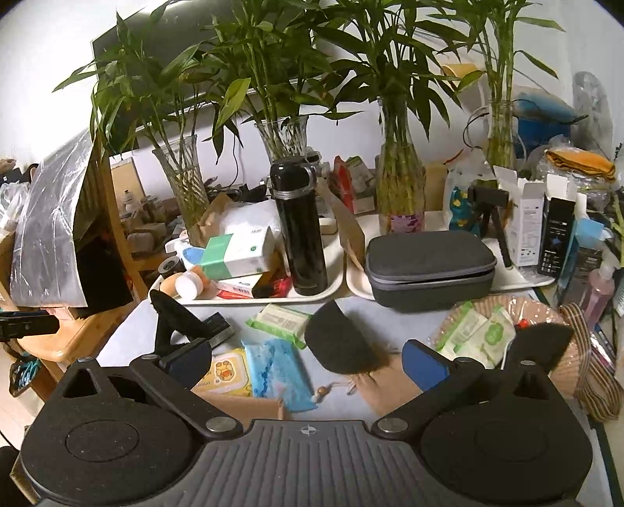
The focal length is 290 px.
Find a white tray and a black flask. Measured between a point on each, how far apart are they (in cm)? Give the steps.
White tray: pixel (514, 279), depth ≈ 45.2 cm
Black flask: pixel (293, 176), depth ≈ 40.7 cm
Difference across the image ≈ 43.7 cm
Depth difference = 45.2 - 40.7 = 4.5 cm
Total distance = sqrt(difference across the image^2 + depth difference^2) = sqrt(43.7^2 + 4.5^2) = 43.9 cm
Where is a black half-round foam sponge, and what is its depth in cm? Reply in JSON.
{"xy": [341, 349], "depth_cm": 36.0}
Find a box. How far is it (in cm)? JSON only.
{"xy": [523, 227], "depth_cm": 41.7}
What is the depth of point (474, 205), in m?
0.488
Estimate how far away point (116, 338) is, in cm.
51.2
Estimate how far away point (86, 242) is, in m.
0.667
